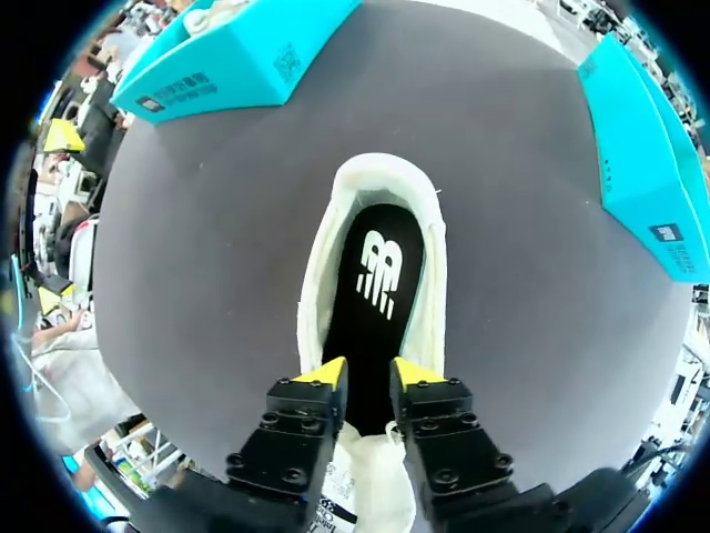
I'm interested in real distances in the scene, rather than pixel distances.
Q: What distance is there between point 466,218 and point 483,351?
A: about 127mm
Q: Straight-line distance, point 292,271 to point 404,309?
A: about 115mm
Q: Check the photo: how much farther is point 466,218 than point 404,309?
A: about 37mm
